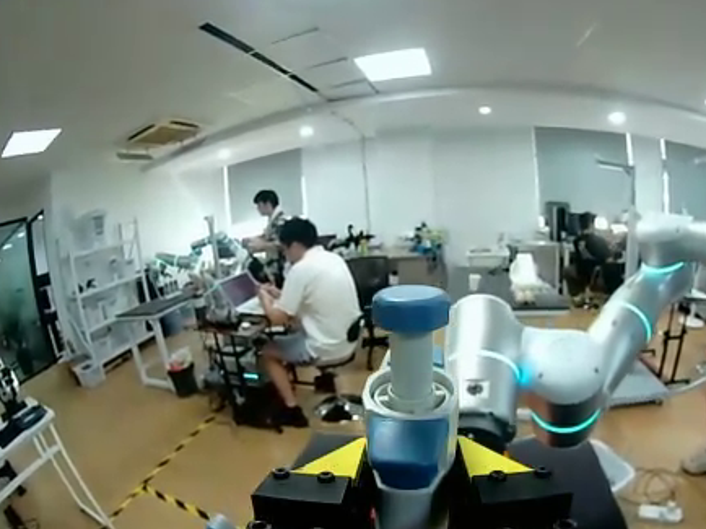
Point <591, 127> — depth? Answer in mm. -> Approximately 4068 mm
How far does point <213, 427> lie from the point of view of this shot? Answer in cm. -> Approximately 214.9 cm
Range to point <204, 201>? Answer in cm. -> Approximately 593.0 cm
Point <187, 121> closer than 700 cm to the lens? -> Yes
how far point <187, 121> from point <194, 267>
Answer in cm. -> Approximately 189.0 cm
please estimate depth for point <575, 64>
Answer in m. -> Approximately 2.290 m
